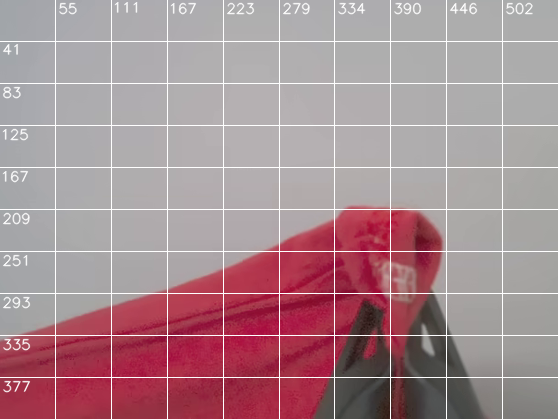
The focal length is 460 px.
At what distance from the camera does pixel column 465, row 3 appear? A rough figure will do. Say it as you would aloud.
twenty-three centimetres
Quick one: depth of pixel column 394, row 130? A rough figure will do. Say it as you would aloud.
twenty-eight centimetres
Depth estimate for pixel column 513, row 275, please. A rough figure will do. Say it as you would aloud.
twenty-nine centimetres
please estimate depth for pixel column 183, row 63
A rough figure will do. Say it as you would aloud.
thirty-one centimetres
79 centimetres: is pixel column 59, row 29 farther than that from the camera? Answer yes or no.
no
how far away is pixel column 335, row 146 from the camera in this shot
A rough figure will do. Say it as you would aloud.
thirty centimetres
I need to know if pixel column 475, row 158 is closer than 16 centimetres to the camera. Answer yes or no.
no
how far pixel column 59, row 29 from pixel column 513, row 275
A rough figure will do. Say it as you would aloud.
thirty-six centimetres
